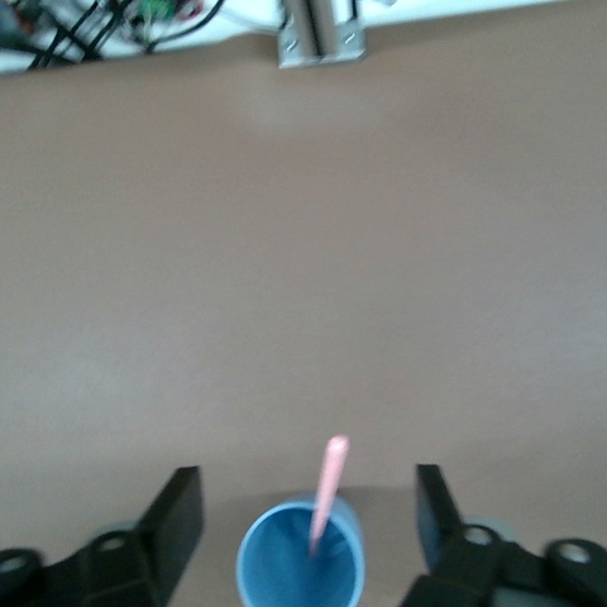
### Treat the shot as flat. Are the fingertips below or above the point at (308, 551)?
Above.

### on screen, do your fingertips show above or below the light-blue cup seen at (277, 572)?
Above.

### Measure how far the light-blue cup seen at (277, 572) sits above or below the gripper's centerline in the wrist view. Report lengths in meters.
down 0.145

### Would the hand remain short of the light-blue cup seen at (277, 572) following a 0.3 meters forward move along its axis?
Nope.

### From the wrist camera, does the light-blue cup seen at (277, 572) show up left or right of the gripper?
left

